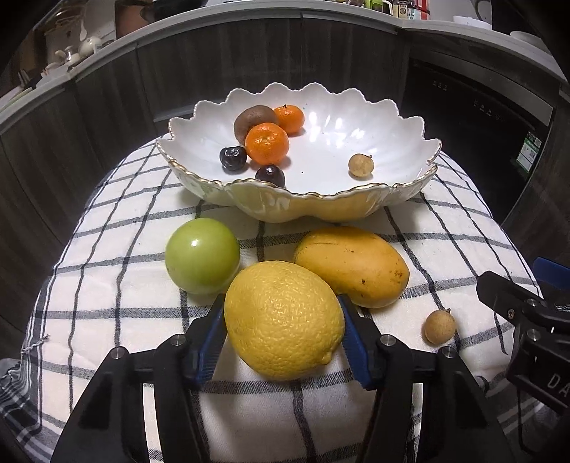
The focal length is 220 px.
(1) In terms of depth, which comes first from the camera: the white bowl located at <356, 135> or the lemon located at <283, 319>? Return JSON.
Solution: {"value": "lemon"}
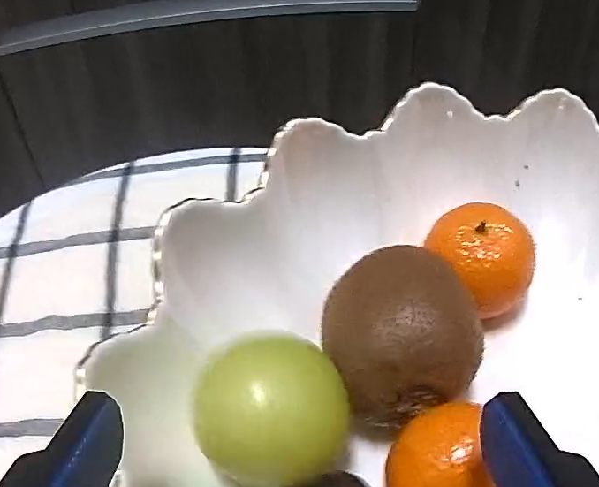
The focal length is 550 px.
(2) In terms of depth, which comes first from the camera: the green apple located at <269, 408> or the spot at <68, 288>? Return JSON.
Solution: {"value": "green apple located at <269, 408>"}
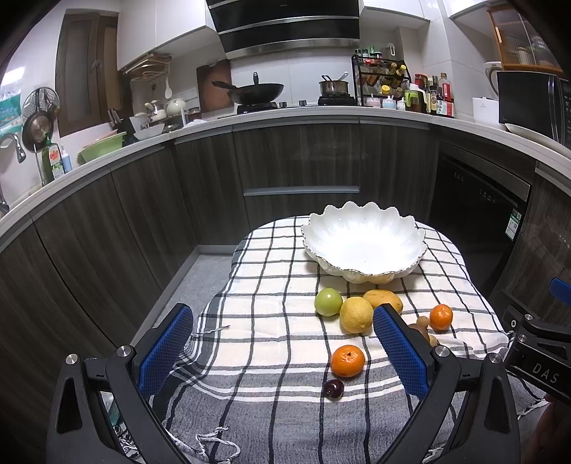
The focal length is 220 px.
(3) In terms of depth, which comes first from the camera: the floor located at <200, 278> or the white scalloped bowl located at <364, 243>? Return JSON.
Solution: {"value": "white scalloped bowl"}
